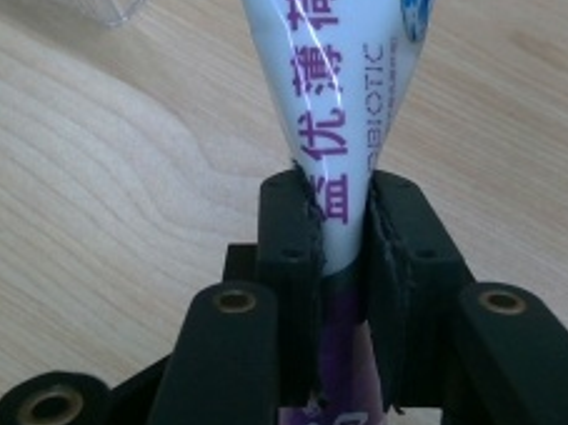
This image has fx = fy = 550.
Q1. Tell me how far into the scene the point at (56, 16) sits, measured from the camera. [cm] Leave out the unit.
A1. 22.5

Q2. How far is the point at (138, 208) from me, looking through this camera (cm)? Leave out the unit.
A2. 19.9

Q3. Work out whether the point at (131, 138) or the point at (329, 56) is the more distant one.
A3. point at (131, 138)

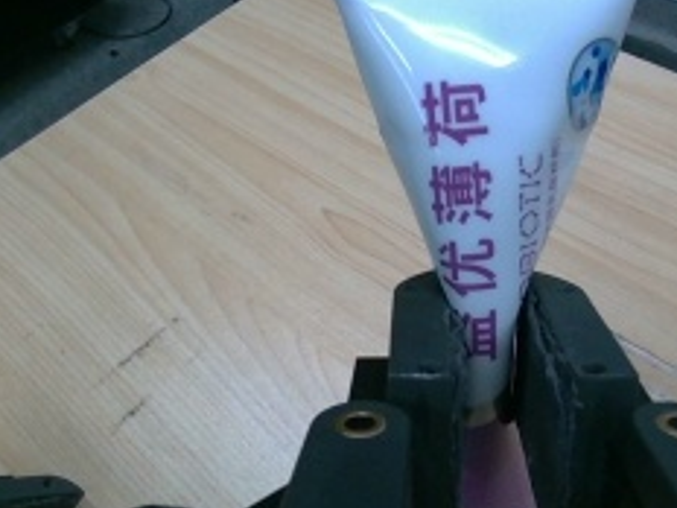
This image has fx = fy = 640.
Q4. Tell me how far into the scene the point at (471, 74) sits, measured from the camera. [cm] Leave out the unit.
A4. 7.0

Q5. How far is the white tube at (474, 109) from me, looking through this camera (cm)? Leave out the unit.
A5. 7.1

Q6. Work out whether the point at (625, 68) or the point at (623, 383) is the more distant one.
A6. point at (625, 68)

